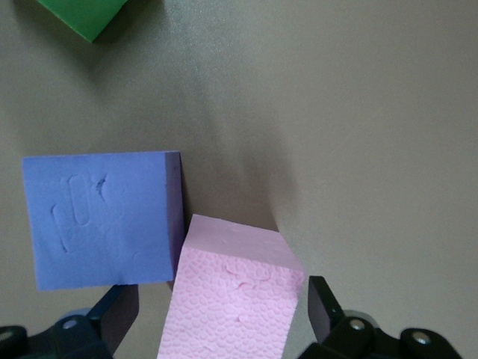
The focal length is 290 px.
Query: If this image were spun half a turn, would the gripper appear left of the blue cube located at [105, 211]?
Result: Yes.
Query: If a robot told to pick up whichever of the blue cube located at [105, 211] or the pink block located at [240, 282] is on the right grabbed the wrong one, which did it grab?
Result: The blue cube.
